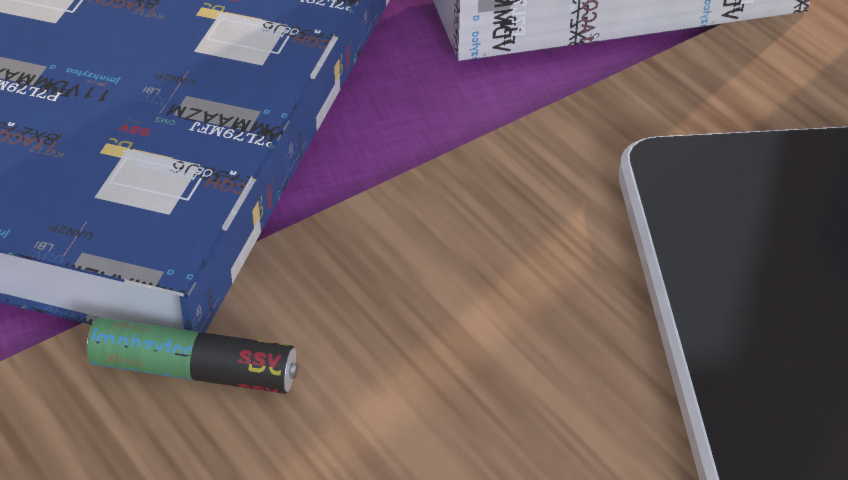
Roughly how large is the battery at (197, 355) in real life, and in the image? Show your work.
True span ≈ 4.6 cm
Edges: (87, 339), (297, 370)
Span in the image = √((297 − 87)² + (370 − 339)²) = 212 px
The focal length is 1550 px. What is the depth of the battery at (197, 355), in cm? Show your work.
Distance = focal length × true span ÷ span in the image = 1550 × 4.6 ÷ 212 = 33.6 cm
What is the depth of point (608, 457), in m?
0.323
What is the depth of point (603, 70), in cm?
42.1
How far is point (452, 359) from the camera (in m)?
0.342
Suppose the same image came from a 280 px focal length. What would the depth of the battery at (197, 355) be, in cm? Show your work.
Distance = focal length × true span ÷ span in the image = 280 × 4.6 ÷ 212 = 6.1 cm
